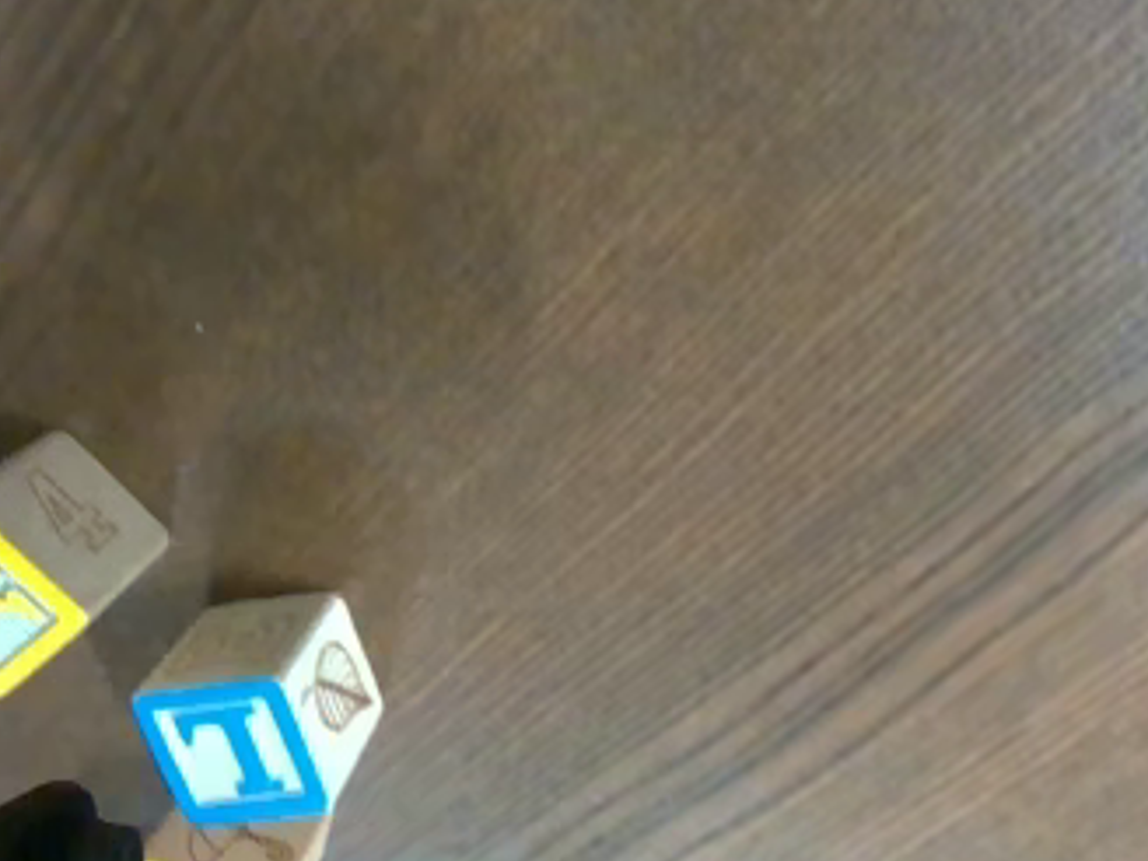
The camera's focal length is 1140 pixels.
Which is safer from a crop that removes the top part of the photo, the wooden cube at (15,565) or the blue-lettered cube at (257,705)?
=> the blue-lettered cube
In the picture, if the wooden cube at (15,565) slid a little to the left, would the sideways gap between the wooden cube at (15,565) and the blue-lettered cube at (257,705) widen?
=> yes
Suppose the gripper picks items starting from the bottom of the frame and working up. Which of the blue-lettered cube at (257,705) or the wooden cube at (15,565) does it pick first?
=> the blue-lettered cube
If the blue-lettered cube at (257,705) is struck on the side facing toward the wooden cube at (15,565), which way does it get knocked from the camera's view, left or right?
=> right
